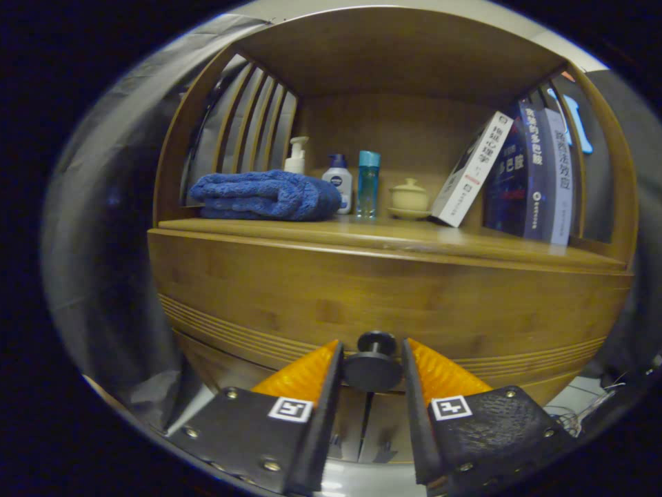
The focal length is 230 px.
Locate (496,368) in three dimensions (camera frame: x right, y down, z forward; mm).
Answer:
(121, 107, 114)

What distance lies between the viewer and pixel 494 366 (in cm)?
11.4

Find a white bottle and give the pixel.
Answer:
(339, 181)

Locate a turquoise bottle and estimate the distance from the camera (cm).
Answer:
(368, 183), 39.0 cm

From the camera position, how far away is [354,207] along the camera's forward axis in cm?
46.1

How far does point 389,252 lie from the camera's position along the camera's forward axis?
0.445ft

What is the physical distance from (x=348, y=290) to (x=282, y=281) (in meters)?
0.05

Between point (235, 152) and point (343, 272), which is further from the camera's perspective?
point (235, 152)

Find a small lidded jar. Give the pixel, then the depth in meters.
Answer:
(409,197), 0.350 meters

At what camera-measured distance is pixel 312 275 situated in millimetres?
144

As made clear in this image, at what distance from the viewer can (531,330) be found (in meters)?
0.11

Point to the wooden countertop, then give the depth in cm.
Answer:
(412, 238), 14.2 cm

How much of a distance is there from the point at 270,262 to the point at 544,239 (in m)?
0.33

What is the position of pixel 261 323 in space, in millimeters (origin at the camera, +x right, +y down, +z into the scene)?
(-55, 63, 158)

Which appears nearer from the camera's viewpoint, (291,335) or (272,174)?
(291,335)

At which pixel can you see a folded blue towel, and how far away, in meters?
[267,195], 0.222 meters

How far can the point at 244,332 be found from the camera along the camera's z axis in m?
0.16

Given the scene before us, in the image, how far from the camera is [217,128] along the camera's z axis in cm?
55.5

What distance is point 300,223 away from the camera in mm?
218

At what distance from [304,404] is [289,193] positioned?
199 mm

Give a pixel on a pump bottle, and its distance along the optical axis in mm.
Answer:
[296,155], 425 mm

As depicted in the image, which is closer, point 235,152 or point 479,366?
point 479,366

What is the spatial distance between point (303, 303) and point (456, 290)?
100 mm
